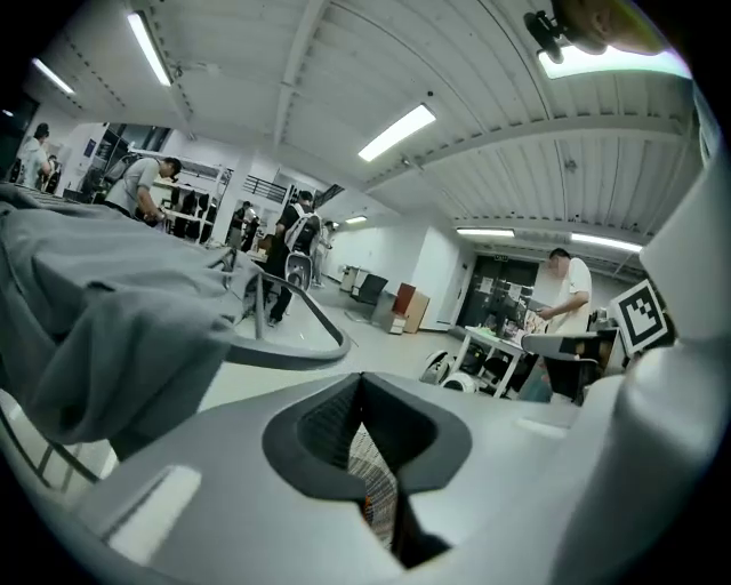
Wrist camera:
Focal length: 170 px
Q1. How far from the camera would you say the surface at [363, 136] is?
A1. 2.04 m, roughly.

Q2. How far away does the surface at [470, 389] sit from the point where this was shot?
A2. It's 1.11 m away.

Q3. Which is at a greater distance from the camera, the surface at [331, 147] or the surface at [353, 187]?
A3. The surface at [353, 187] is deeper.

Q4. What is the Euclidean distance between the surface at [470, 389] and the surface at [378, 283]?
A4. Estimated: 2.46 m.

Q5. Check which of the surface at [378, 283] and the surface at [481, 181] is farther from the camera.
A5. The surface at [378, 283] is further away.

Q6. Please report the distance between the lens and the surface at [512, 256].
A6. Its depth is about 3.60 m.

